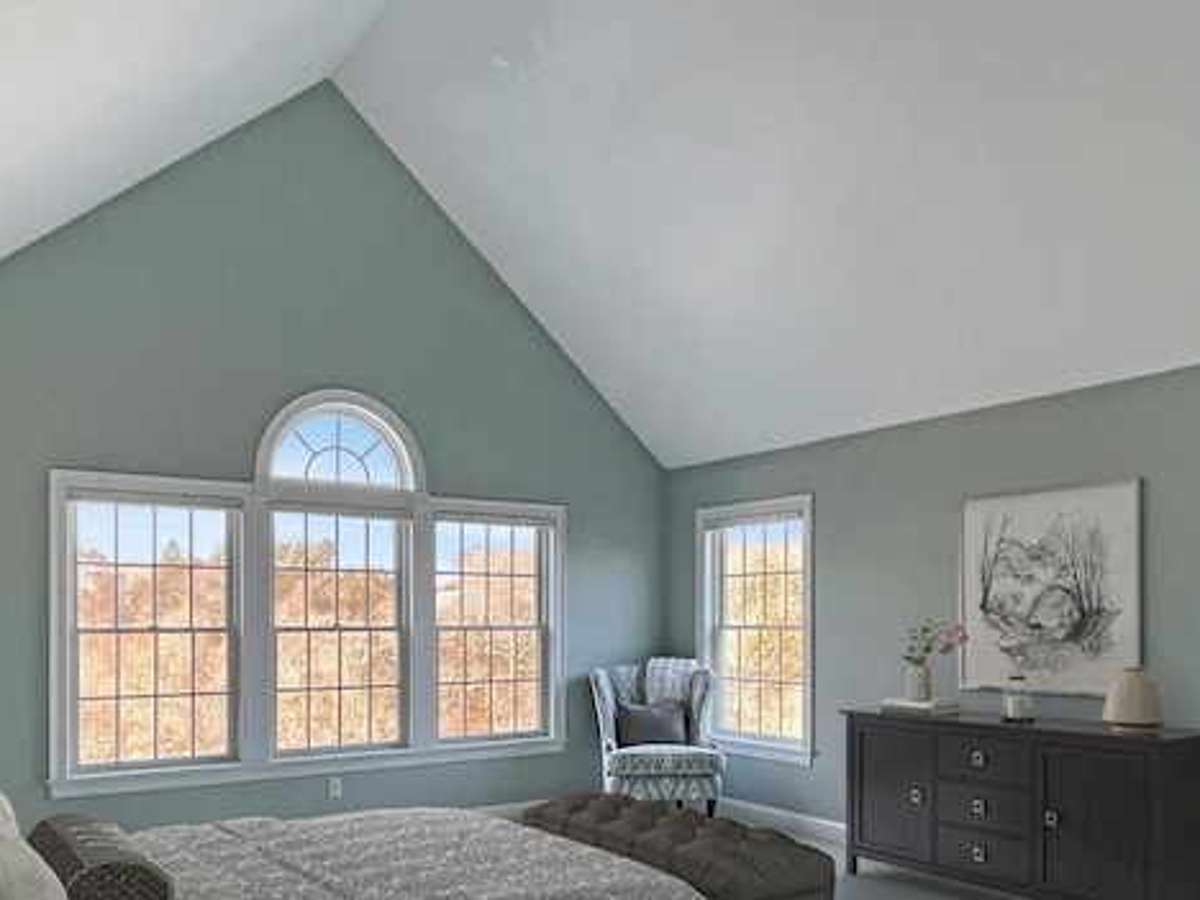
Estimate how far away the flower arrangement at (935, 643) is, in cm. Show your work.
Opposite edges: (902, 657), (964, 628)
Real size ≈ 37.0 cm
Apparent size = √((964 - 902)² + (657 - 628)²) = 68 px
Focal length ≈ 1050 px
Distance from the camera = focal length × real size / apparent size = 1050 × 37.0 / 68 = 571.3 cm
